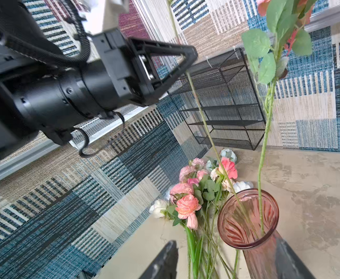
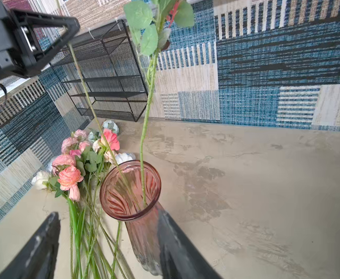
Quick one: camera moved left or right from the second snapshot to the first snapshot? left
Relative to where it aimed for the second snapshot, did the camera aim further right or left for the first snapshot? left
